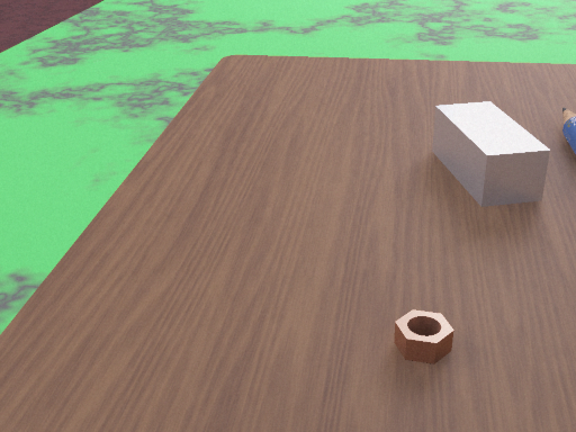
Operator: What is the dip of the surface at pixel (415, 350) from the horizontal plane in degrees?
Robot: 90
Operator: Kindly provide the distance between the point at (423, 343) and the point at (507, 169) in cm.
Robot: 12.0
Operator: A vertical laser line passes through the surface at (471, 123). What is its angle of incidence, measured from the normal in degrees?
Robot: 0
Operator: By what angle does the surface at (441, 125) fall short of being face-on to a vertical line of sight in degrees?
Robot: 90
